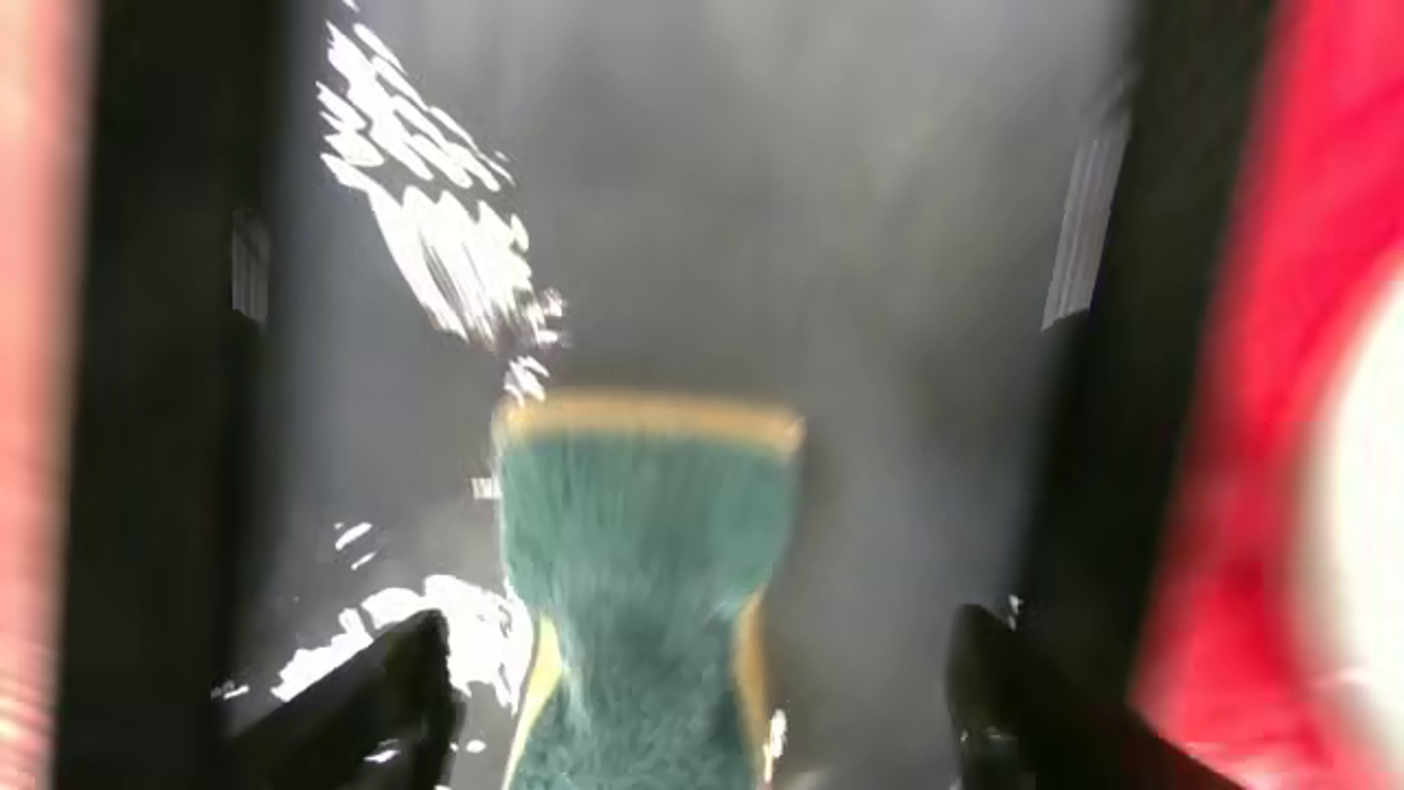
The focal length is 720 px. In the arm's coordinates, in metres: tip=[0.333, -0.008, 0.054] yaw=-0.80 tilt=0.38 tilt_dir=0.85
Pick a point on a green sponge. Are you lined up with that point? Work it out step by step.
Green sponge: at (639, 582)
Spot straight below the gripper: (705, 564)
Gap right in the picture ≈ -0.011 m
Gap up in the picture ≈ -0.003 m
Picture right, in the arm's axes = (cos(yaw), sin(yaw)) = (cos(-0.80), sin(-0.80)) = (0.697, -0.717)
Picture up, in the arm's axes = (-sin(yaw), cos(yaw)) = (0.717, 0.697)
Move = gap right × picture right + gap up × picture up = -0.011 × (0.697, -0.717) + (-0.003) × (0.717, 0.697) = (-0.010, 0.006) m
Goal = tip + move = (0.333, -0.008) + (-0.010, 0.006) = (0.323, -0.002) m
Distance to move = √((-0.010)² + 0.006²) = 0.012 m
Lined up (within 0.02 m)? 0.012 < 0.02, so yes
